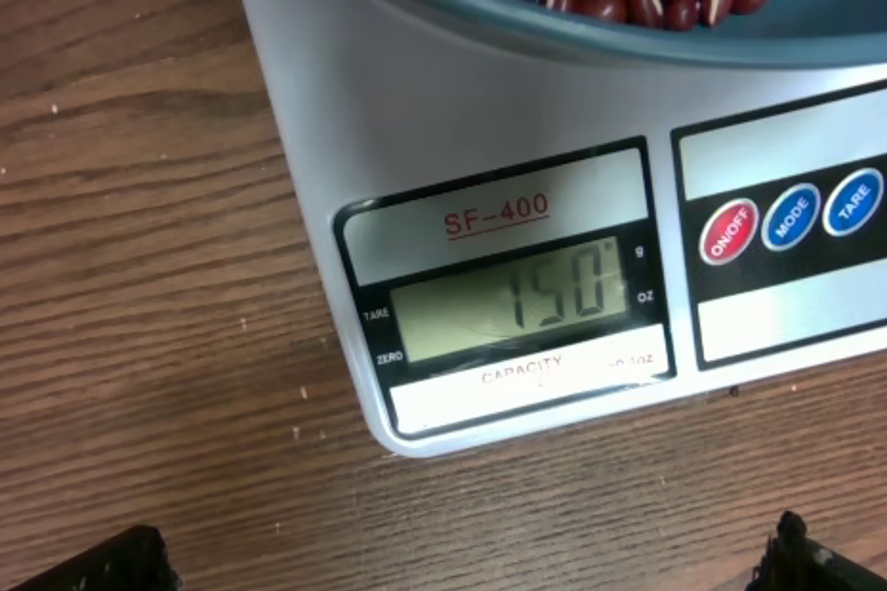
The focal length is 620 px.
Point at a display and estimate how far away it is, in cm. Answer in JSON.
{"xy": [548, 292], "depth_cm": 14.0}
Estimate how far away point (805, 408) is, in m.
0.17
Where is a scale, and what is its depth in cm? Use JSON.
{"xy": [617, 239], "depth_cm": 13.7}
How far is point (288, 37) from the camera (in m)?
0.12
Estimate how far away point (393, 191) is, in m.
0.13
